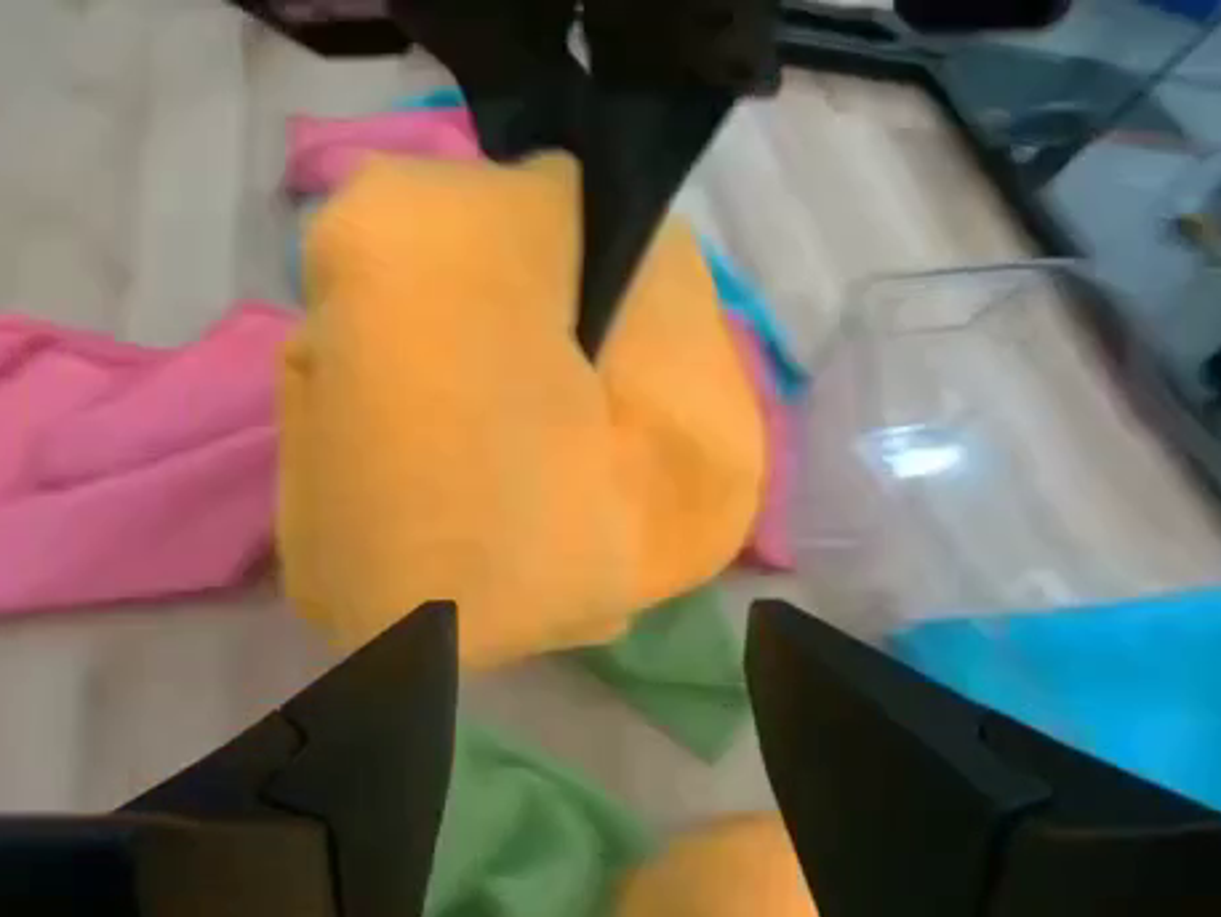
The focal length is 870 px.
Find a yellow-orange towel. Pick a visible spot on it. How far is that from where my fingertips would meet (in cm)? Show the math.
Where the fingertips would meet: pixel (617, 633), depth ≈ 10.9 cm
Yellow-orange towel: pixel (521, 481), depth ≈ 16.7 cm
Ahead = object depth − fingertip depth = 16.7 − 10.9 = 5.8 cm
Right of the fingertips ≈ -1.3 cm
Down from the fingertips ≈ -1.9 cm
Straight-line distance = √(ahead² + right² + down²) = √(5.8² + (-1.3)² + (-1.9)²) = 6.2 cm
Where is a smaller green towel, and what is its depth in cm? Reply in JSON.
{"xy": [667, 667], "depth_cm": 31.4}
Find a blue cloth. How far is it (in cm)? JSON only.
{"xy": [1137, 678], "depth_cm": 34.7}
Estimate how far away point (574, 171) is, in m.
0.181
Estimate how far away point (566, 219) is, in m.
0.177
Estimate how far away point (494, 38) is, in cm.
17.5
